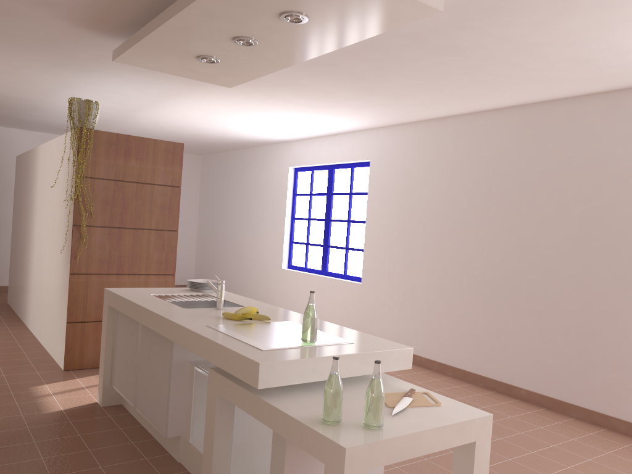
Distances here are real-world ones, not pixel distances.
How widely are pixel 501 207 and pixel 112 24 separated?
3.41 metres

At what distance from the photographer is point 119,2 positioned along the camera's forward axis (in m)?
3.05

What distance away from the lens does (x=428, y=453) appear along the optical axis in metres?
1.92

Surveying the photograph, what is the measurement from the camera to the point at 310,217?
7.40 metres

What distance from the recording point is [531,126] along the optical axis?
4.64 m

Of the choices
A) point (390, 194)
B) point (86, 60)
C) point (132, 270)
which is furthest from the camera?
point (390, 194)

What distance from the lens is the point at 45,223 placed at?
5.44 m

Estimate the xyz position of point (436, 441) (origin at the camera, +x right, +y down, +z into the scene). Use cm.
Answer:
(43, 73, 194)

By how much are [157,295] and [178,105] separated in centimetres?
278

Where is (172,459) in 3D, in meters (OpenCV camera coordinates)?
(-0.78, 1.22, 2.99)

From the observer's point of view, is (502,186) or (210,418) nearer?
(210,418)

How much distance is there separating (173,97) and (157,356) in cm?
313

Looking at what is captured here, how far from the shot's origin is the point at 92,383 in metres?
4.22

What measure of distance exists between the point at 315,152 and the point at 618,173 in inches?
154

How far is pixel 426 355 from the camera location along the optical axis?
547 centimetres

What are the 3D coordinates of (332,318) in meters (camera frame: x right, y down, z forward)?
(0.20, 1.01, 6.73)

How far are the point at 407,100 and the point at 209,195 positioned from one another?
18.6ft

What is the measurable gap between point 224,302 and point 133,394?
79 cm

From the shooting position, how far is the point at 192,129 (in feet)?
23.7

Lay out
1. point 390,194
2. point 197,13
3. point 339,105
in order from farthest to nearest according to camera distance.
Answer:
1. point 390,194
2. point 339,105
3. point 197,13

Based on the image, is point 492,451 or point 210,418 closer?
point 210,418

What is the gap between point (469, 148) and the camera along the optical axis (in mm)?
5150
